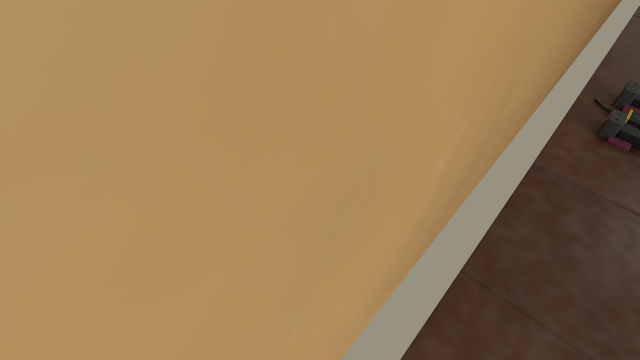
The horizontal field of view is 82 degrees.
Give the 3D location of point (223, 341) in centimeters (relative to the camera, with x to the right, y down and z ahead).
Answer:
(-5.3, 8.8, 20.1)

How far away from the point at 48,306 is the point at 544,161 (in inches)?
45.93

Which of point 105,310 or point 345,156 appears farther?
point 345,156

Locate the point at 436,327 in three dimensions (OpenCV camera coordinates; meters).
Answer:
(0.222, 0.281, 0.702)

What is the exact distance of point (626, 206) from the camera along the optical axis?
932mm

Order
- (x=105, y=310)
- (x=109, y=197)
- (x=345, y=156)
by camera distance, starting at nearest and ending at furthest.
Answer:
(x=109, y=197) < (x=105, y=310) < (x=345, y=156)

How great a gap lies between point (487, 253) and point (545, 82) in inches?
18.10

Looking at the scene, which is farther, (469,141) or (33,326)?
(469,141)

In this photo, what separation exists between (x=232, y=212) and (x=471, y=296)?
73.0 cm

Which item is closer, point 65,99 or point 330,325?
point 65,99

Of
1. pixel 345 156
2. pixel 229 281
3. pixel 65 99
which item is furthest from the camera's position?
pixel 345 156

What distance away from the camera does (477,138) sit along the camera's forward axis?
1.742 feet

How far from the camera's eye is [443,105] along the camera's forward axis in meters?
0.296

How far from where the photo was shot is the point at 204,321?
17.1cm

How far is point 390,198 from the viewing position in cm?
32.1

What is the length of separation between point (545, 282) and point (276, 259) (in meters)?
0.783

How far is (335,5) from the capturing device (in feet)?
0.407

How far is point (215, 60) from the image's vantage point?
98mm

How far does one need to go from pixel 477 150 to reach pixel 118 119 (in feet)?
1.962

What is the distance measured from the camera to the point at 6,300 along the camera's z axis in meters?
0.087

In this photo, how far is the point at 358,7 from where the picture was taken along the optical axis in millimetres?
135

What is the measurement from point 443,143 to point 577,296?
62.7 centimetres

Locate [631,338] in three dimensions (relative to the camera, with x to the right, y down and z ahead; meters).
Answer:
(0.597, 0.304, 0.707)
